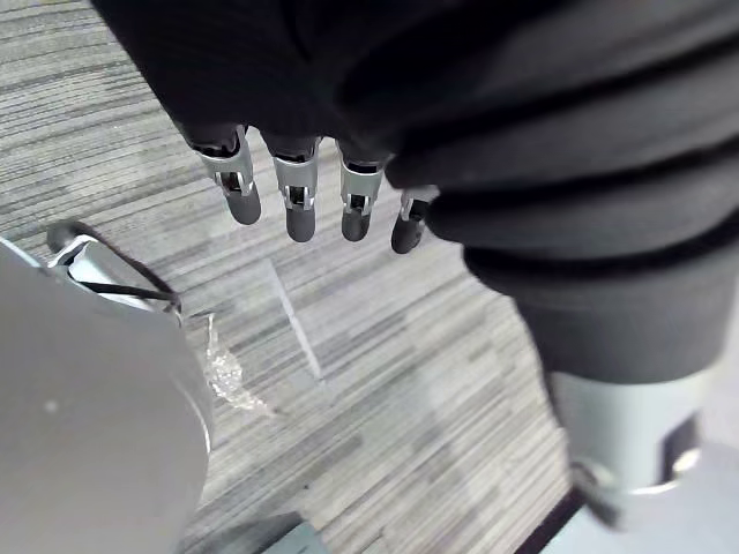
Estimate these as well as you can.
What's the length of the vector from the surface at (338, 281) to the surface at (514, 187)? Report lengths in centimetres. Tell me briefly. The distance is about 60.2 centimeters.
What's the length of the vector from the surface at (102, 166) to the surface at (650, 255)? Report lengths in centimetres. Tell me briefly. The distance is about 63.7 centimeters.
What's the length of the vector from the surface at (59, 336) to the surface at (122, 336)? Report lengths in centimetres. Tell me briefly. The distance is about 3.5 centimeters.
Is the surface at (28, 372) further away from the camera than the surface at (102, 166)? no
Estimate how far from the lens the surface at (650, 255) is. Report lengths in centimetres. Tell me briefly. Somewhere near 6.3 centimeters.
